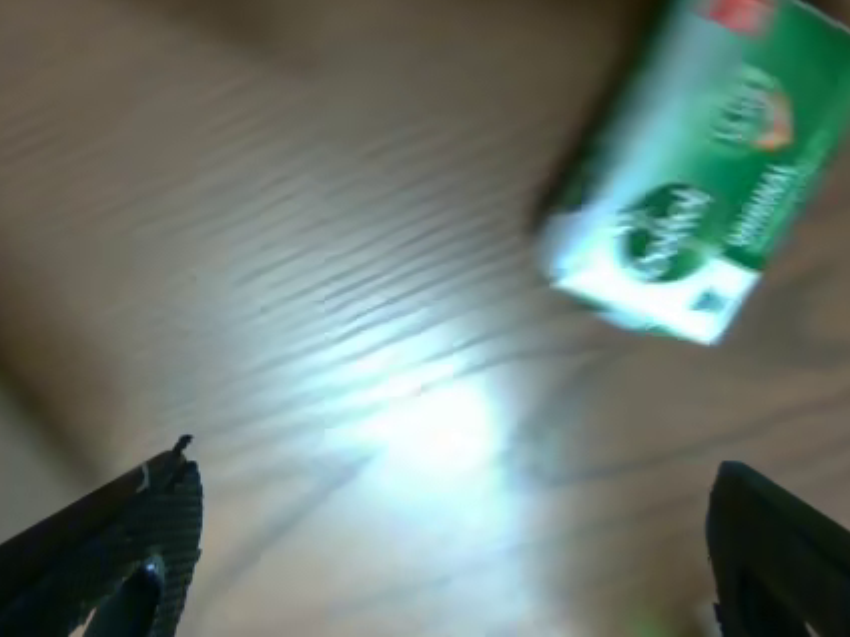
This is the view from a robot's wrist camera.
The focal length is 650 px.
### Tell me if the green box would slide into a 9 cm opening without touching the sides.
yes

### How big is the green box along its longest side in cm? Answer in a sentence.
The longest measurement of the green box is around 9.0 cm.

